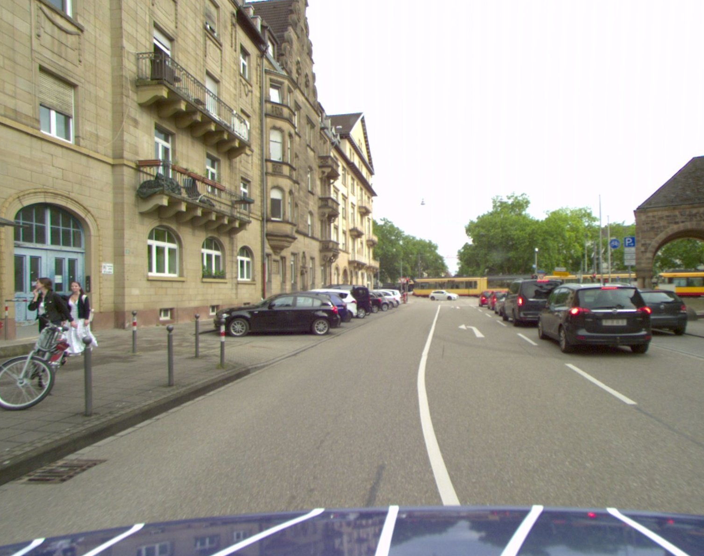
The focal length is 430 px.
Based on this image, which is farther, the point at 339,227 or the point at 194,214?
the point at 339,227

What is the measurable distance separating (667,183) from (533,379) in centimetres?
2927

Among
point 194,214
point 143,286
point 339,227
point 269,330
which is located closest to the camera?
point 269,330

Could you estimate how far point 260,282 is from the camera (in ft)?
82.6

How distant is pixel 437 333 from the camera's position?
51.4 feet

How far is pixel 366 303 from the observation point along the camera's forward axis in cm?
2338

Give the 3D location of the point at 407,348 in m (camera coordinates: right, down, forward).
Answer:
(1.66, 2.03, 12.10)

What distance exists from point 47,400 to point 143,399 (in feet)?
4.16

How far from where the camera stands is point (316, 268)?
35551 millimetres

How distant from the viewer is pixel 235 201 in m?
21.8

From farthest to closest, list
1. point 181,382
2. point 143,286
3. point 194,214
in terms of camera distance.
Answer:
point 194,214 → point 143,286 → point 181,382

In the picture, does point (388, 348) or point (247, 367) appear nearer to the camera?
point (247, 367)

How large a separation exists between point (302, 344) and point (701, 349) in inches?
433

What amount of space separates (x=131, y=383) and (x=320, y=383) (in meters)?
3.17

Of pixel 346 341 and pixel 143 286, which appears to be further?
pixel 143 286

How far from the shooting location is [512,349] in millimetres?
11041

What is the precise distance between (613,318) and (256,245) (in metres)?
19.7

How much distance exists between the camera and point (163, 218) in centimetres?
1606

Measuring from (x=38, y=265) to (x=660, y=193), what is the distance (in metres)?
34.0

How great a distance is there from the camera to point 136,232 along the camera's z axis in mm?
15294

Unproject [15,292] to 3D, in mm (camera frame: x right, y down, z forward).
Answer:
(-8547, 393, 11891)

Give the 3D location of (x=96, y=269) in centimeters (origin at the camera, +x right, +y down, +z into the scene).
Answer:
(-773, -23, 1394)

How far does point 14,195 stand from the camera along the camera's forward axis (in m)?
11.7
